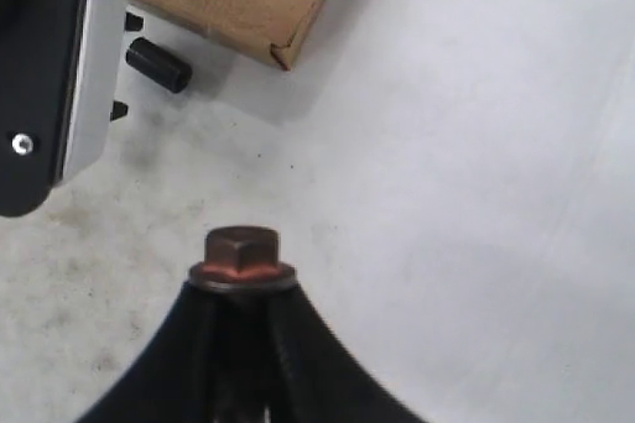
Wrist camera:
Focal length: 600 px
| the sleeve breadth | 1.8 cm |
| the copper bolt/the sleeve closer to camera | the copper bolt |
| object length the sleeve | 3.8 cm |
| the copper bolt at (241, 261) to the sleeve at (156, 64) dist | 23.3 cm |
